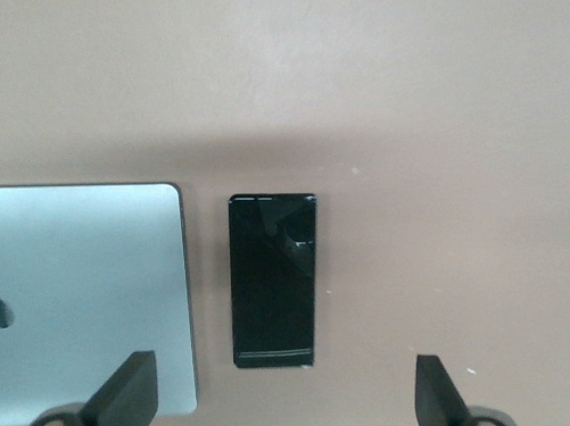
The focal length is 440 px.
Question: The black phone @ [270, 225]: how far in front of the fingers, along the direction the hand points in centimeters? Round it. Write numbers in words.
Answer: Twenty centimetres.

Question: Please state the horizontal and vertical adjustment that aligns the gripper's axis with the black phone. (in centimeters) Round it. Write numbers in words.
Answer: Three centimetres to the left; two centimetres up.

